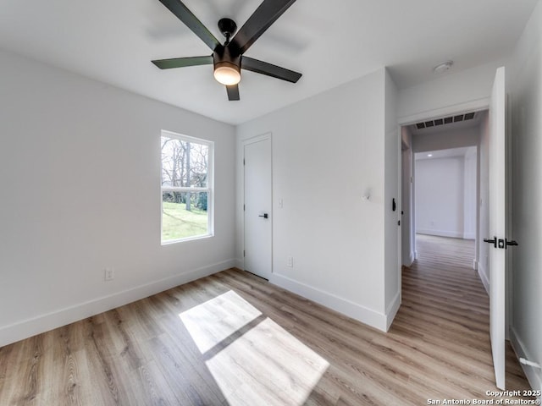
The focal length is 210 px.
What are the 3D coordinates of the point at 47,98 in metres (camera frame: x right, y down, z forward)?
(-2.13, -1.00, 1.97)

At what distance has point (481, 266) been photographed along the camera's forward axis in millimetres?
3270

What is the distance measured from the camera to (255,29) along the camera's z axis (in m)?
1.19

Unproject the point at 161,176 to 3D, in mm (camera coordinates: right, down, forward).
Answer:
(-1467, -357, 2764)

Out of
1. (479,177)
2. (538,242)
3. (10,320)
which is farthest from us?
(479,177)

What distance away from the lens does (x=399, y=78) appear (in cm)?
217

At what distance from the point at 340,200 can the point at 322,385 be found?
5.34 feet

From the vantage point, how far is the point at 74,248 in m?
2.13

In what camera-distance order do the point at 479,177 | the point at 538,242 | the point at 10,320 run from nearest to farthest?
the point at 538,242
the point at 10,320
the point at 479,177

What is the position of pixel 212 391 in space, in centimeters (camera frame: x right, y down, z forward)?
(-39, 126, 139)

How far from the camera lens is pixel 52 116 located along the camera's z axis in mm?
1998

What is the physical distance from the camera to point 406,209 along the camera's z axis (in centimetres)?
377

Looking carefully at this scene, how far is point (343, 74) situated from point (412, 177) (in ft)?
9.49

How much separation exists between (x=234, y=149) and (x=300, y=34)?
2.30m

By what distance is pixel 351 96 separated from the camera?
7.23ft

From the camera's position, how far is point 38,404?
50.4 inches

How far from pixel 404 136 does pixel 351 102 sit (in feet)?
5.74

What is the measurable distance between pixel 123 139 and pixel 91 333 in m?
2.04

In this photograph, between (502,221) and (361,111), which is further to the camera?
(361,111)

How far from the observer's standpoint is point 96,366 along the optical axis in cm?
157

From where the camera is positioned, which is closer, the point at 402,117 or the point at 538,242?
the point at 538,242

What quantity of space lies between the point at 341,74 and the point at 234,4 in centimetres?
124

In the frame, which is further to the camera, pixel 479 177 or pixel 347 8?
pixel 479 177
